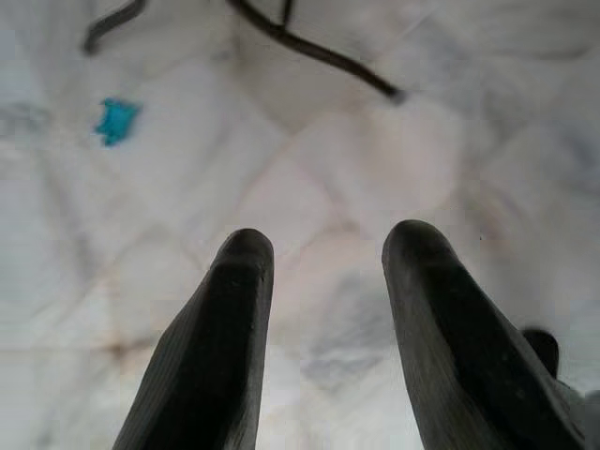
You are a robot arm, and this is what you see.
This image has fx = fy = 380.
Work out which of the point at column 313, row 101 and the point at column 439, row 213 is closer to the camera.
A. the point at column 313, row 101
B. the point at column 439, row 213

B.

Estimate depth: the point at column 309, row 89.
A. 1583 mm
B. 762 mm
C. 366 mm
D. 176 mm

B.

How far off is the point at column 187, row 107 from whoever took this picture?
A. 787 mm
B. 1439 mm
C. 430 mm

A.

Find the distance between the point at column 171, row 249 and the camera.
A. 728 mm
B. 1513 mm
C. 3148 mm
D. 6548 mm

A.

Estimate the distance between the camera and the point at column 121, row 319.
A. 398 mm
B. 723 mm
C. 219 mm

B.

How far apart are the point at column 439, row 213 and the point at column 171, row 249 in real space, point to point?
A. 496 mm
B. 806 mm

A.

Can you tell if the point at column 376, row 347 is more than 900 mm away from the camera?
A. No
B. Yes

A.

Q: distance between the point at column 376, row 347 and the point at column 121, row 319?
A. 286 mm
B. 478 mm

B.

